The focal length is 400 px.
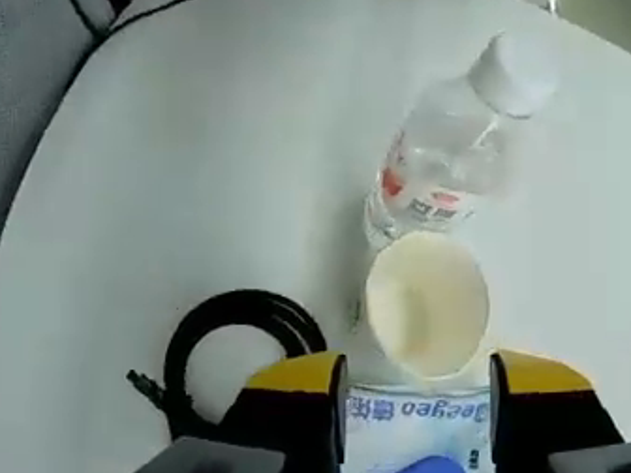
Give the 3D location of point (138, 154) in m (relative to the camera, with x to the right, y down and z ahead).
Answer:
(-0.142, -0.057, 0.284)

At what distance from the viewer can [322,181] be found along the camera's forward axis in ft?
0.971

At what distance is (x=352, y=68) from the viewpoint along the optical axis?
13.23 inches

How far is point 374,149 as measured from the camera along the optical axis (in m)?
0.311

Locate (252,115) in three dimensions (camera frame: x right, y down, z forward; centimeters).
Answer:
(-5.3, -9.5, 30.7)

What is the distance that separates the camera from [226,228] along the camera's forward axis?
0.904 ft

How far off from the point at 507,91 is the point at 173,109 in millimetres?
262

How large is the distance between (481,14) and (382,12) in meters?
0.137

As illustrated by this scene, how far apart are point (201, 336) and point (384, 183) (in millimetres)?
151

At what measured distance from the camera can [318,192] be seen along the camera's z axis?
29.2 centimetres

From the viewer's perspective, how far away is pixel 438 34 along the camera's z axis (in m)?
0.368

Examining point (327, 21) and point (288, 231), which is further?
point (327, 21)

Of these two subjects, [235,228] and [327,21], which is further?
[327,21]

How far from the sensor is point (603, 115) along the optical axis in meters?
0.365

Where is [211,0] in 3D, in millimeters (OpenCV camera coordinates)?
(-121, -232, 346)

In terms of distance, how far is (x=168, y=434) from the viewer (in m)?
0.224

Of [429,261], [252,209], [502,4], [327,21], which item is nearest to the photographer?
[429,261]

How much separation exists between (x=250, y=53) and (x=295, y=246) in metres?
0.183

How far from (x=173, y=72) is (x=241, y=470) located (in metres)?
0.329

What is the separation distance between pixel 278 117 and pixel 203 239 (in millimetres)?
115

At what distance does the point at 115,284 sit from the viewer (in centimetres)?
25.2

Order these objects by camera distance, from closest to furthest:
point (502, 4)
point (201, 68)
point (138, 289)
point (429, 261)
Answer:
point (429, 261) < point (138, 289) < point (201, 68) < point (502, 4)
